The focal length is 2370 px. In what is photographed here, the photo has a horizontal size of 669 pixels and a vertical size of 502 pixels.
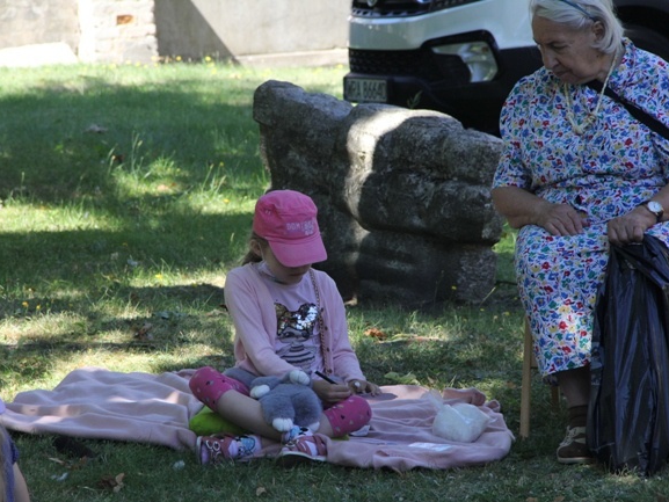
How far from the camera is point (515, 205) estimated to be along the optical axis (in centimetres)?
850

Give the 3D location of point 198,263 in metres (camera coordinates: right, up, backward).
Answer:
(-0.82, -0.08, -14.32)

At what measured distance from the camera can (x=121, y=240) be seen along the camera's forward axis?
15093 millimetres

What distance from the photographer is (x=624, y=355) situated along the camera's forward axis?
24.8 feet

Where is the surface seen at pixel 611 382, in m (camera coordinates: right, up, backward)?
(0.88, -0.42, -7.54)

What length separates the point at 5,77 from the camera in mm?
24056

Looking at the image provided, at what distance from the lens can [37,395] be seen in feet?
30.5

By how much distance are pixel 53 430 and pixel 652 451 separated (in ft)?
7.28

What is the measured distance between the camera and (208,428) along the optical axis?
8232mm

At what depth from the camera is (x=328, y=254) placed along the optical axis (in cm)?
1297

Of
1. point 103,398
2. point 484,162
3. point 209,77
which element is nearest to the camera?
point 103,398

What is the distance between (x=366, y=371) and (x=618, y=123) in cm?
243

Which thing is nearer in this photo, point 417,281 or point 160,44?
point 417,281

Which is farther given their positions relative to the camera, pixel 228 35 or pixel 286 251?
pixel 228 35

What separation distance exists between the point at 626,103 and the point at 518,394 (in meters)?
1.74

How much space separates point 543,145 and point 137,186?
9459mm

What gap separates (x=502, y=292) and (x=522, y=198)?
4684 mm

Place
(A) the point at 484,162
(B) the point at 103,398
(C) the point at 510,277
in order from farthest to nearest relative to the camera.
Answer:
(C) the point at 510,277 → (A) the point at 484,162 → (B) the point at 103,398

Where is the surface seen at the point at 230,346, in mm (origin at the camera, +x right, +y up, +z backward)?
(-487, -444, -11052)

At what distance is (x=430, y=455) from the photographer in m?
7.83

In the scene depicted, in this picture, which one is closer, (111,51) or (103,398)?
(103,398)

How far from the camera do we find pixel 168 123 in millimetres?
20756

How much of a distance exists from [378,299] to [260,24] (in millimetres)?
18822
